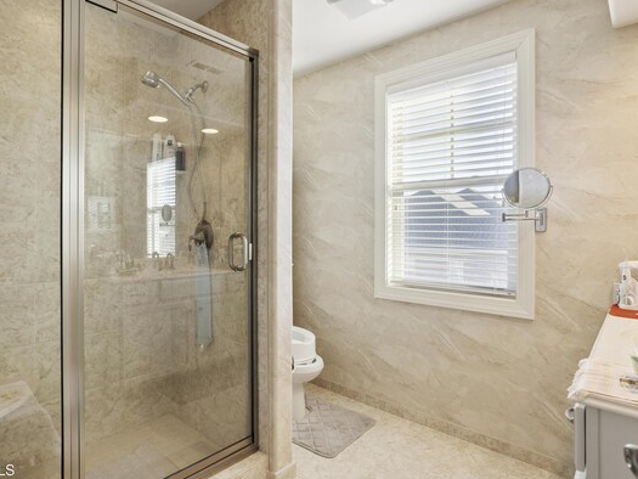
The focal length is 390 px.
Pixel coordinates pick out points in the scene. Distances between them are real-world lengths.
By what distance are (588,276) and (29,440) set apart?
252 centimetres

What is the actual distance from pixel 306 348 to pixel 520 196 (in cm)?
153

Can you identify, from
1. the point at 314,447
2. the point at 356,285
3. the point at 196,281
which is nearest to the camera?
the point at 196,281

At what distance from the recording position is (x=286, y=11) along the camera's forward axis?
1868 mm

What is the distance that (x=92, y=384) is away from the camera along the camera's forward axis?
4.62 feet

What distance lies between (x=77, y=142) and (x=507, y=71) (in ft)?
7.21

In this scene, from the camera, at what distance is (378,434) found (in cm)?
241

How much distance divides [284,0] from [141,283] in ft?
4.89

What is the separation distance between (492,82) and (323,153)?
123 cm

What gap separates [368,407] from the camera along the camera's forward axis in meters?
2.76

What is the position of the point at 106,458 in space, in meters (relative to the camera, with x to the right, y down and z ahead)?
(-0.82, 0.84, 1.44)

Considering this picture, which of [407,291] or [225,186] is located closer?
[225,186]

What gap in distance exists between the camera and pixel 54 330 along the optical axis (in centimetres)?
136

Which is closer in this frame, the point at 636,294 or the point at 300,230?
the point at 636,294

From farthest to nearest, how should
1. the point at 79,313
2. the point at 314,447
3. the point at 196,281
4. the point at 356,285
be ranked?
the point at 356,285 > the point at 314,447 > the point at 196,281 > the point at 79,313

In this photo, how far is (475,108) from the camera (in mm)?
2347

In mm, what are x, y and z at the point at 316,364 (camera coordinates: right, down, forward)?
(-22, 815, 2546)

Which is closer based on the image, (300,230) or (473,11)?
(473,11)

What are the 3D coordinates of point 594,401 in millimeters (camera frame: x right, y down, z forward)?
(629, 372, 935)

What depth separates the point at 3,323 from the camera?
1.50 meters

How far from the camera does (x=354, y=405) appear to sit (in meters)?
2.78

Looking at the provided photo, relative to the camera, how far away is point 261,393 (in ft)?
6.32

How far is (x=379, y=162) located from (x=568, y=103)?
3.55ft
